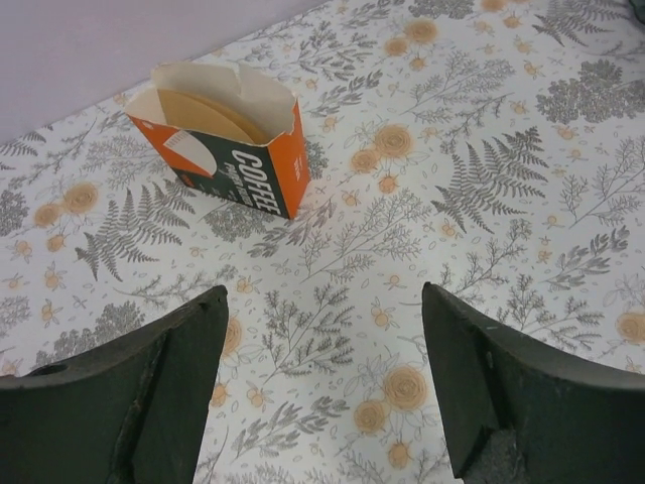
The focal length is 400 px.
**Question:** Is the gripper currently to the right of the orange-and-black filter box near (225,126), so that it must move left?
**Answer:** Yes

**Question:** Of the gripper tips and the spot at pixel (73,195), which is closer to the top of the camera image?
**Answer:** The spot at pixel (73,195) is closer to the top edge than the gripper tips.

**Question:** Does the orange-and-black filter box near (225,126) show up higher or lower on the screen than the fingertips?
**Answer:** In the picture, the orange-and-black filter box near (225,126) appears higher than the fingertips.

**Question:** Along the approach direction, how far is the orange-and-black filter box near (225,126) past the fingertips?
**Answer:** Projected onto the approach axis, the distance from the fingertips to the orange-and-black filter box near (225,126) comes to 23.4 cm.

